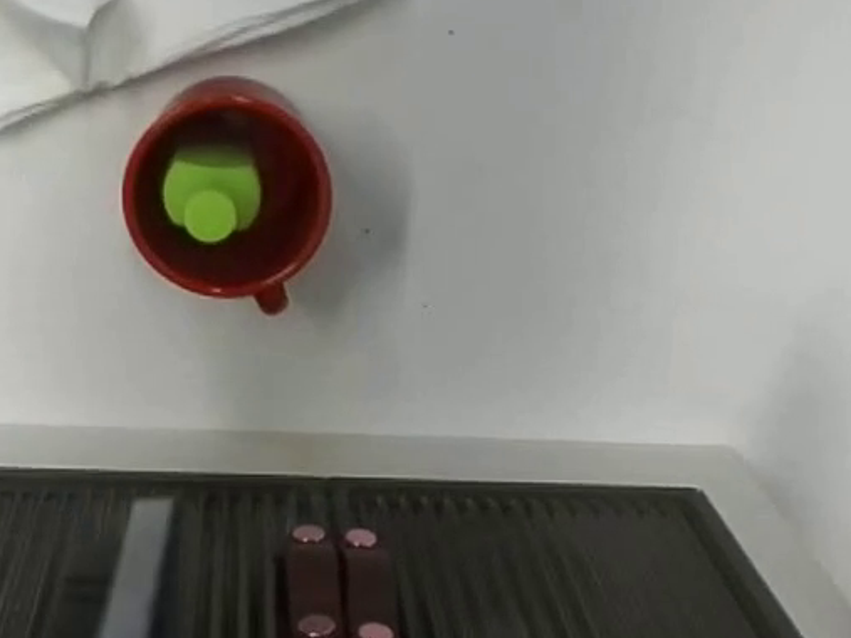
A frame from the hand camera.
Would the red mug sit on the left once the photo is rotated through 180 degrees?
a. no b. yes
a.
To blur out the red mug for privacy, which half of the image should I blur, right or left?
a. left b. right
a.
